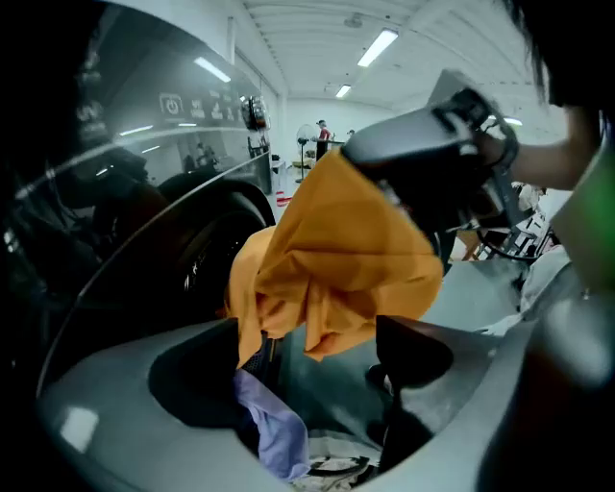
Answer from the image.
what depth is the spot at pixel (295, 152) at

Roughly 413 centimeters.

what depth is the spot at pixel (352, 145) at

Roughly 9 centimeters.

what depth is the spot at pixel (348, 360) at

Roughly 53 centimeters.

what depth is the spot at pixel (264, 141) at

Roughly 24 centimeters.

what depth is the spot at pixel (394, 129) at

Roughly 7 centimeters.

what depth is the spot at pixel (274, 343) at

Roughly 36 centimeters.

